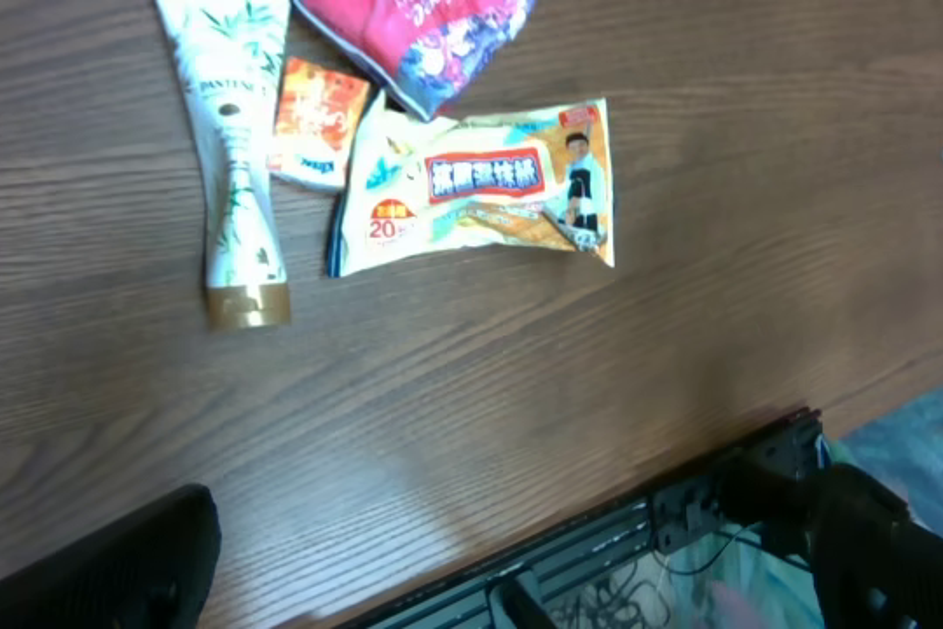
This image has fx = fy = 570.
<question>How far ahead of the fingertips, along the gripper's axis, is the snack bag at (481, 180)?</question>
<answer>The forward distance from the fingertips along the tool axis to the snack bag at (481, 180) is 0.33 m.</answer>
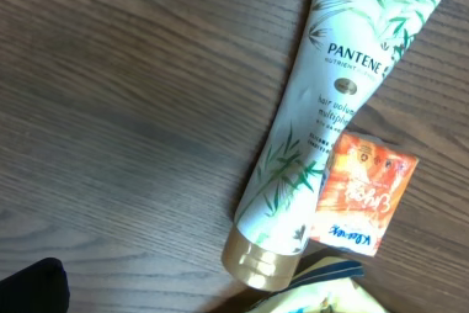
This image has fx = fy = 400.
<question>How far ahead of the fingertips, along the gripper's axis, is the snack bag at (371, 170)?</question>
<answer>The forward distance from the fingertips along the tool axis to the snack bag at (371, 170) is 0.14 m.</answer>
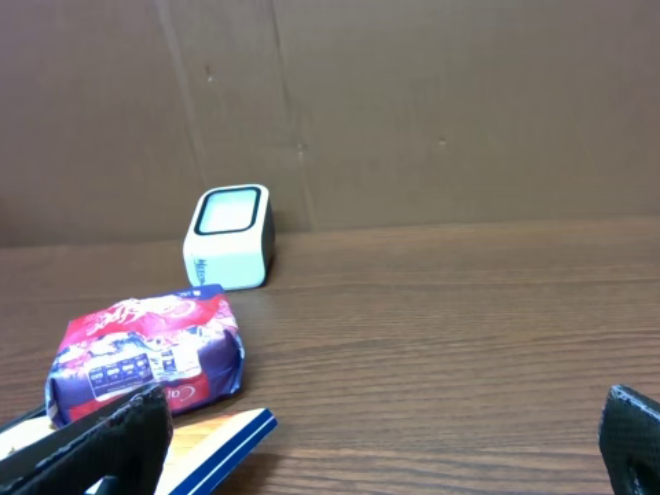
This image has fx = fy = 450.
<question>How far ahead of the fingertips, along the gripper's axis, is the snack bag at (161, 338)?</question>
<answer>The forward distance from the fingertips along the tool axis to the snack bag at (161, 338) is 0.19 m.</answer>
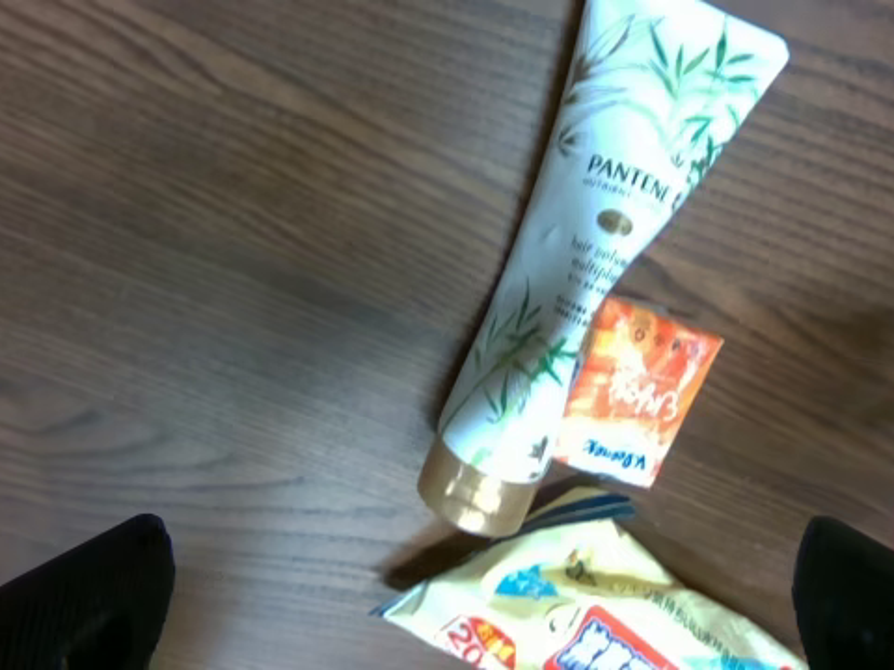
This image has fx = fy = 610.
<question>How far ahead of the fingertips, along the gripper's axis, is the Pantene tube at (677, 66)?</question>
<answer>The forward distance from the fingertips along the tool axis to the Pantene tube at (677, 66) is 0.15 m.</answer>
